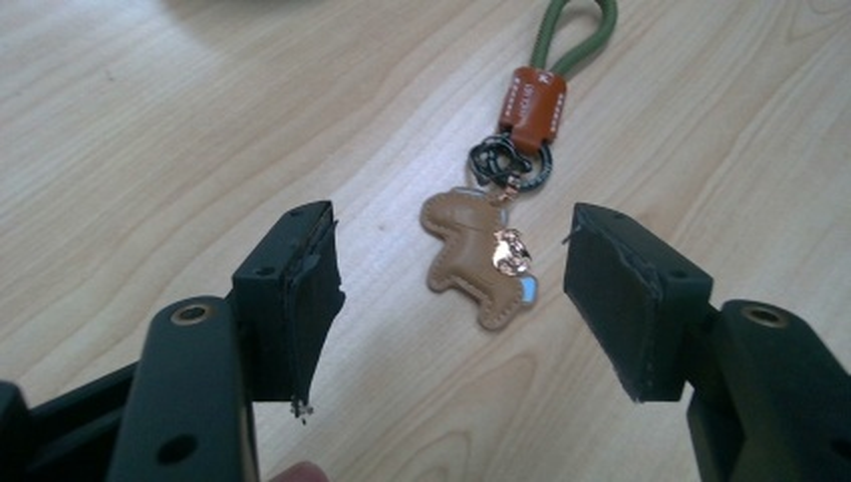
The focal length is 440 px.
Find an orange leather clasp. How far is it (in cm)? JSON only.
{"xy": [536, 95], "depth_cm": 18.7}
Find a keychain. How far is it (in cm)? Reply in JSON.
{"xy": [480, 266], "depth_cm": 16.6}
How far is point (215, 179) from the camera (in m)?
0.178
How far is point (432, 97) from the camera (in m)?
0.198
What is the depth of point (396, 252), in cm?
17.2
